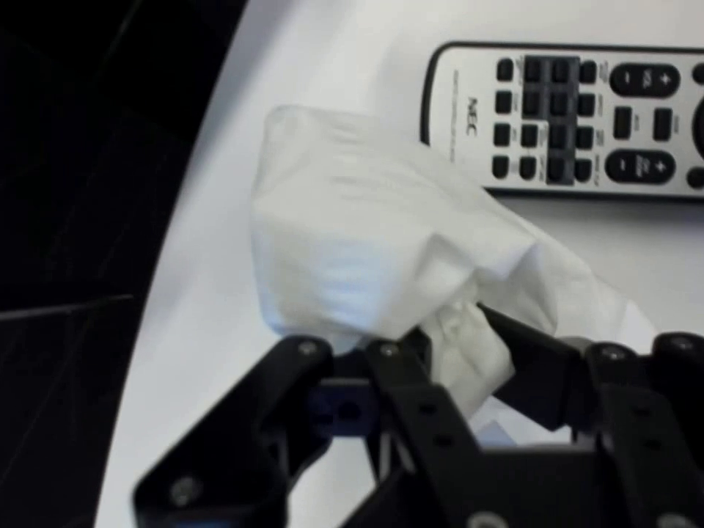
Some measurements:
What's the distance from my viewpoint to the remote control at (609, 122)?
About 18.5 centimetres
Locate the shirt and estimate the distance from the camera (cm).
I don't see any shirt in this image.
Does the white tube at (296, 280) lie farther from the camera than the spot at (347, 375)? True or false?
I can't tell, because I don't see any white tube.
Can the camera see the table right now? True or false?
True
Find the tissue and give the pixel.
(388, 220)
